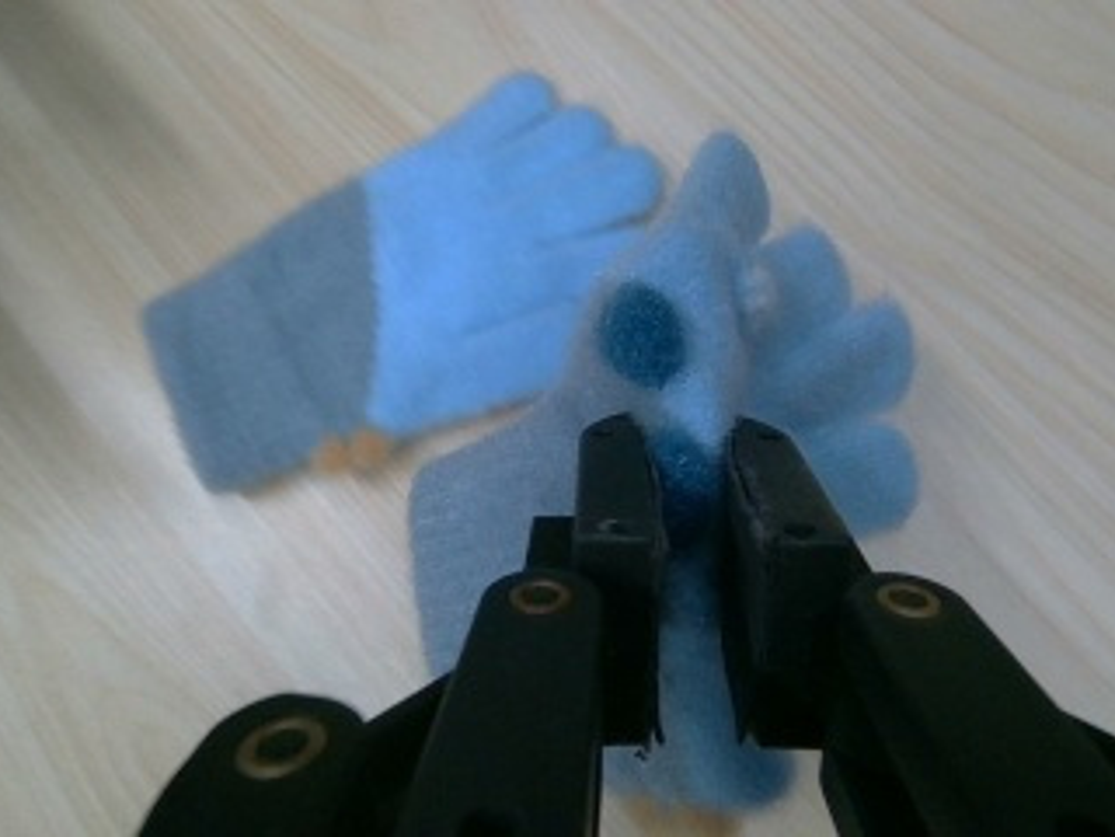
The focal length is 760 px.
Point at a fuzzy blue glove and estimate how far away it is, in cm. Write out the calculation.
Pixel: (378, 322)
Edges: (186, 447), (648, 155)
Size in pixels = sqrt((648 - 186)^2 + (447 - 155)^2) = 547 px
Real size: about 13.7 cm
Depth = focal length * real size / size in pixels = 760 * 13.7 / 547 = 19.0 cm
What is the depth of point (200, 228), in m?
0.211
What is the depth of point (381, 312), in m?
0.189
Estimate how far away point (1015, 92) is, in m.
0.202
